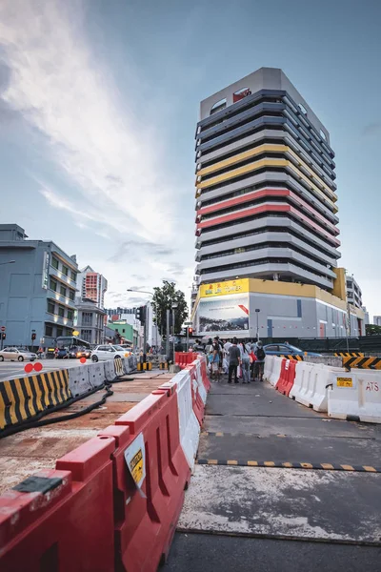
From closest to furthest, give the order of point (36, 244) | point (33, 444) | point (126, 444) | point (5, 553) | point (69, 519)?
point (5, 553) < point (69, 519) < point (126, 444) < point (33, 444) < point (36, 244)

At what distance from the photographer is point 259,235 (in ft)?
208

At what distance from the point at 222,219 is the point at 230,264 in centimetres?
900

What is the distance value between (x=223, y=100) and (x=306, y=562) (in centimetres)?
8746

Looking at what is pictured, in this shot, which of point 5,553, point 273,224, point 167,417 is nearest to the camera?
point 5,553

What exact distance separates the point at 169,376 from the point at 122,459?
643 inches

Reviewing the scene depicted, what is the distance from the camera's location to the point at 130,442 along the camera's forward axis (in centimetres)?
240

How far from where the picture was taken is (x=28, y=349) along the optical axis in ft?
153

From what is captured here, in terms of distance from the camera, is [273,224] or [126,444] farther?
[273,224]

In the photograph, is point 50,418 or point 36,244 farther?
point 36,244

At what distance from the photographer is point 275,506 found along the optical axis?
360cm

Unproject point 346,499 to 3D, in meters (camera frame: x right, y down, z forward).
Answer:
(1.61, 2.21, 3.78)

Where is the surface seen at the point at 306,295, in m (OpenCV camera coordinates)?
(19.22, 1.50, 60.62)

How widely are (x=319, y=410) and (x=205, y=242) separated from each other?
6553 cm

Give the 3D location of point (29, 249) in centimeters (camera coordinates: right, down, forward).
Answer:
(-2282, -518, 5159)

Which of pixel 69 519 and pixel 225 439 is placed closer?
pixel 69 519

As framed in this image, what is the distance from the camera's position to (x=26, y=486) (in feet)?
4.68

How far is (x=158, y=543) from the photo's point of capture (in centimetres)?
261

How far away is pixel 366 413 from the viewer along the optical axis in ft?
25.5

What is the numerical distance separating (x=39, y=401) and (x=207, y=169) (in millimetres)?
73063

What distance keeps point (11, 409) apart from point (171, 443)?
4340 millimetres

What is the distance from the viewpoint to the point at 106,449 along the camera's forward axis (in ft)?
6.51

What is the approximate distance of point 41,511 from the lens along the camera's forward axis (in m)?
1.37
